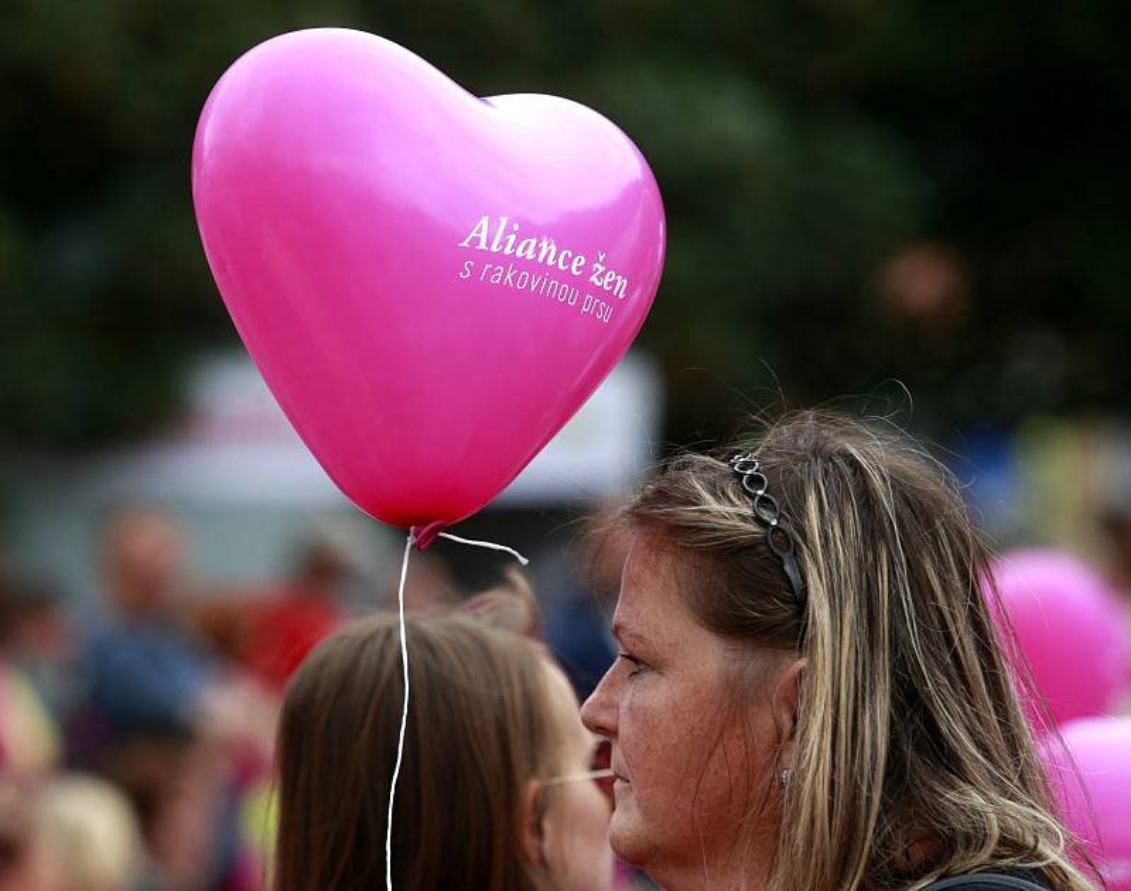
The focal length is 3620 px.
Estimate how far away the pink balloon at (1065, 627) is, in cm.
710.9
